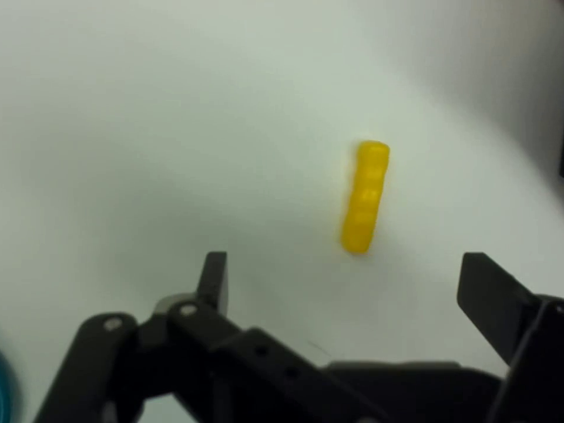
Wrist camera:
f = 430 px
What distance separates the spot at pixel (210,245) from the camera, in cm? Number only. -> 20.8
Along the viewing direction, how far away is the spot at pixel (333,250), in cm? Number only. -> 21.6
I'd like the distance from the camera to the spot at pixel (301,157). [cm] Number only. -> 20.2
